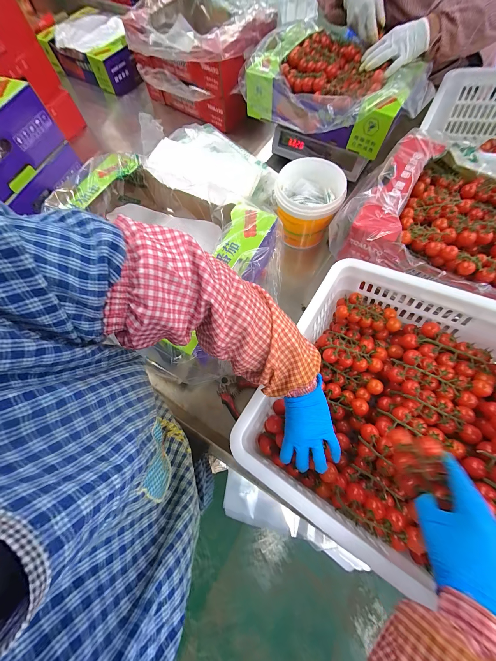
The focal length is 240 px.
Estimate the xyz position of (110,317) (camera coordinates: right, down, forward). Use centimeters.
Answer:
(-11.0, -1.0, 19.5)

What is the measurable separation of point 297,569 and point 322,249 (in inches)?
55.28

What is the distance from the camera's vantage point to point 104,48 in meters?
0.931

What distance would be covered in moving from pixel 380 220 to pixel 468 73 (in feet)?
2.279

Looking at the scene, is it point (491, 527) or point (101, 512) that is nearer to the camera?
point (101, 512)

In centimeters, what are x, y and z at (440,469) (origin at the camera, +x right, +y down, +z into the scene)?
(23.5, 17.0, 29.8)

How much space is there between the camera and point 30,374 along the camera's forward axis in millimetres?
155

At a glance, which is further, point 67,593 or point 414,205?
point 414,205

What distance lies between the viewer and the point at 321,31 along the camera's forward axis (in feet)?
2.297

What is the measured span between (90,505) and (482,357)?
0.572 metres

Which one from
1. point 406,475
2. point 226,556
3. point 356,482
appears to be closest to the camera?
point 406,475

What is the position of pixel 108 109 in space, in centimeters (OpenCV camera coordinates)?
(-61.6, -97.8, 107.9)

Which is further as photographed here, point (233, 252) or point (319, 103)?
point (319, 103)

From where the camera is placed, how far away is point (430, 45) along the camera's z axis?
58.2cm

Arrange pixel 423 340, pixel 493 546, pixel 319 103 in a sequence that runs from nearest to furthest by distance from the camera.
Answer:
pixel 493 546 → pixel 423 340 → pixel 319 103

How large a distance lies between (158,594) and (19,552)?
0.131 metres

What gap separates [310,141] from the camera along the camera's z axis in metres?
0.720

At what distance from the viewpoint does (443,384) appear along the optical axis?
1.370ft

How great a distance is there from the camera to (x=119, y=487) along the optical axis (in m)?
0.142

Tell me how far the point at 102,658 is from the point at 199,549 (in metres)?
1.316

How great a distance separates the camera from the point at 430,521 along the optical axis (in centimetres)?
26.0

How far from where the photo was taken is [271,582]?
1.008 metres

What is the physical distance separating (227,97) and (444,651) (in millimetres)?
1197
